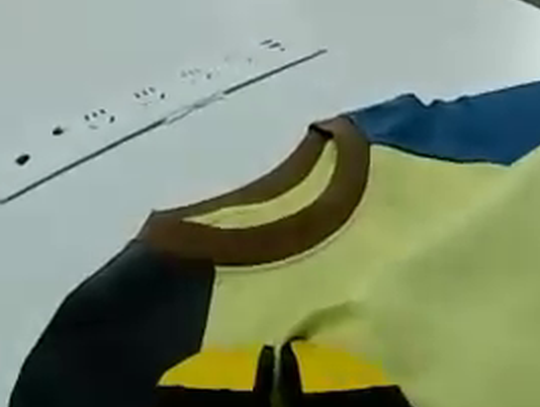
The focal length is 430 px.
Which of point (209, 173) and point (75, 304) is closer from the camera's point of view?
point (75, 304)

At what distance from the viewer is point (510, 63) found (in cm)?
36.6

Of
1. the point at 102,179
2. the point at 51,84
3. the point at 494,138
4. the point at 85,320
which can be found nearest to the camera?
the point at 85,320

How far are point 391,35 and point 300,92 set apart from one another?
0.15 metres

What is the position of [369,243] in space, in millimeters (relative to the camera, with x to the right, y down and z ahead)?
(47, 20, 200)

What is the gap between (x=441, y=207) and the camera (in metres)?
0.22

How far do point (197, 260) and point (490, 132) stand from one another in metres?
0.22

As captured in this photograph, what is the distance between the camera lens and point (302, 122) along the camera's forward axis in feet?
0.92

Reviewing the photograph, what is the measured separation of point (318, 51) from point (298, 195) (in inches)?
7.47

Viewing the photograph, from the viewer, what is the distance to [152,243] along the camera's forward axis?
0.19 metres

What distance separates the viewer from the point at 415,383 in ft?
0.42

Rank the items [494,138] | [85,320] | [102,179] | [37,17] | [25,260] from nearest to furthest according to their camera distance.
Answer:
[85,320]
[25,260]
[102,179]
[494,138]
[37,17]

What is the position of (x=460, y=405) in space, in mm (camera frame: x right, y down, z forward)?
(64, 71, 124)

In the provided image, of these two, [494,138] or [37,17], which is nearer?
[494,138]

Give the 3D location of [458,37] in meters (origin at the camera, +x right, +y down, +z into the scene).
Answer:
(0.203, -0.174, 0.402)

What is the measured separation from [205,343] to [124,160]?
0.13 meters

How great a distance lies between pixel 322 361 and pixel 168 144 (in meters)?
0.19

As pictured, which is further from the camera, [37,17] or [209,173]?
[37,17]

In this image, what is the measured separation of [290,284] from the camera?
18.4 centimetres

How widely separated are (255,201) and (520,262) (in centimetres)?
13.7

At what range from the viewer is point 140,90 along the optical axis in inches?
12.00

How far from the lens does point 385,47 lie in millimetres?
368

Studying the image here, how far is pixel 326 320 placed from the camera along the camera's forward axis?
165 mm
